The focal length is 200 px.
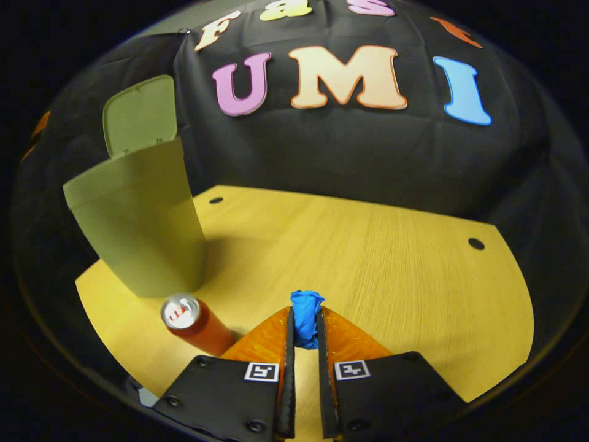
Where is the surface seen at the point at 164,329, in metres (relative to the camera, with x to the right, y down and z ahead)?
(-0.221, 0.195, 0.235)

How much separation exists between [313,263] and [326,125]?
1.557ft

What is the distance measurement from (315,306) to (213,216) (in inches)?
21.10

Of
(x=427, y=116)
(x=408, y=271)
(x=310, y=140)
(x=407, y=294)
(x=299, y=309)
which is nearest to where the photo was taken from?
(x=299, y=309)

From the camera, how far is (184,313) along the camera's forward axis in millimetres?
166

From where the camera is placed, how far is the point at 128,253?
224 mm

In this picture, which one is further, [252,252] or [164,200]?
[252,252]

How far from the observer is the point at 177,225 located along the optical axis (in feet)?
0.909

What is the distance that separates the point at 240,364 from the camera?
0.202 feet

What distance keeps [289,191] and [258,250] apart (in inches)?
15.22

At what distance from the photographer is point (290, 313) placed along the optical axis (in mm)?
125

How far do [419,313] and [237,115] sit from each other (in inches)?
33.42

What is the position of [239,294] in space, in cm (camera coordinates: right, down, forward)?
(-9.3, 13.8, 31.0)

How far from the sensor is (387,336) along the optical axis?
0.217 meters

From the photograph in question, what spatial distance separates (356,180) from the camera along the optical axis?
2.032 ft

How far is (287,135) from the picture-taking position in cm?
63.2

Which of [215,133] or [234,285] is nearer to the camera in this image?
[234,285]
